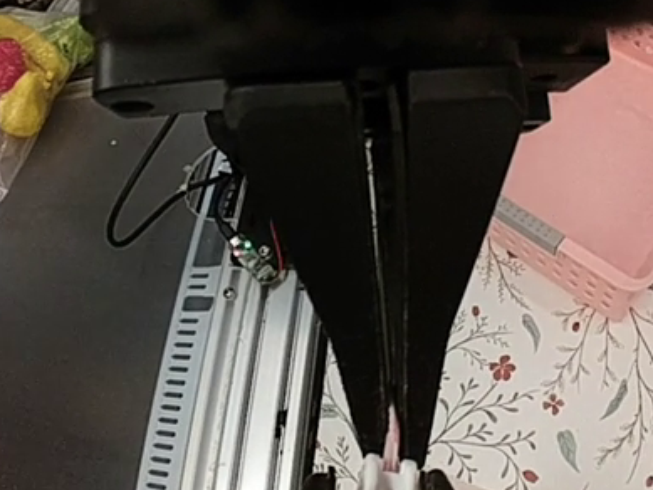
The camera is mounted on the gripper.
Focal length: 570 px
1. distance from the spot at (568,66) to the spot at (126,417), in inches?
17.5 in
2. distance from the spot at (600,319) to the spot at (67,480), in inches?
17.8 in
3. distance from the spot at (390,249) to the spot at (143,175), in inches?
21.2 in
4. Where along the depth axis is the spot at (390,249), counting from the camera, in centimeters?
9.8 cm
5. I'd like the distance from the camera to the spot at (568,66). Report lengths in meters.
0.107 m
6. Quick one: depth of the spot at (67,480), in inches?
16.9 in
